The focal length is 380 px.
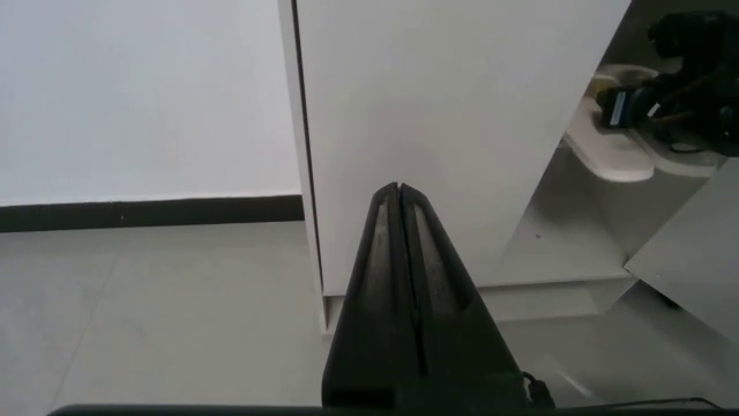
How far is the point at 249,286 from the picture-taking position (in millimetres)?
599

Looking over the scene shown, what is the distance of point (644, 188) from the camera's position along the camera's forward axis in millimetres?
471

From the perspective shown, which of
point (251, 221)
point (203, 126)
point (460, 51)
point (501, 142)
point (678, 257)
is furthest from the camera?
point (251, 221)

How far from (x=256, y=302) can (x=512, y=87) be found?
47.6cm

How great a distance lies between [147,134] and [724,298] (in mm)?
760

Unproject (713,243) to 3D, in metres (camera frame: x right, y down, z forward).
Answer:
(0.376, 0.035, 0.401)

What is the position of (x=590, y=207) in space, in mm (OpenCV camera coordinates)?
(338, -5, 563)

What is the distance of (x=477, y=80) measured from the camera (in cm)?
26.6

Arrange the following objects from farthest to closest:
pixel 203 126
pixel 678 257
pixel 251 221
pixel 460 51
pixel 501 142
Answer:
1. pixel 251 221
2. pixel 203 126
3. pixel 678 257
4. pixel 501 142
5. pixel 460 51

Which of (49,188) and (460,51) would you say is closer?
(460,51)

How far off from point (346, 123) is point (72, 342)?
548 mm

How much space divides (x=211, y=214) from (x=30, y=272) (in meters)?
0.293

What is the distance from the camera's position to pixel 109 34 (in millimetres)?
444

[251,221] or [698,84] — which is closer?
[698,84]

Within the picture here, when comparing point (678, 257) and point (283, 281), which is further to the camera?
point (283, 281)

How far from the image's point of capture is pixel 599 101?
36.5 cm

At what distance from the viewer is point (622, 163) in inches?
13.16

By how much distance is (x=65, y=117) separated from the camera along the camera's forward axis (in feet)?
1.679

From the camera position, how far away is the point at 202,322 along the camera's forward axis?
561 millimetres

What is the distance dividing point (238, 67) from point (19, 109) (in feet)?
0.997

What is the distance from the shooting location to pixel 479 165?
0.327 m

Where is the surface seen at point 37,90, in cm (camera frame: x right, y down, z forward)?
(-42.6, -15.5, 48.3)

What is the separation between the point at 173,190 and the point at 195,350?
25.6cm
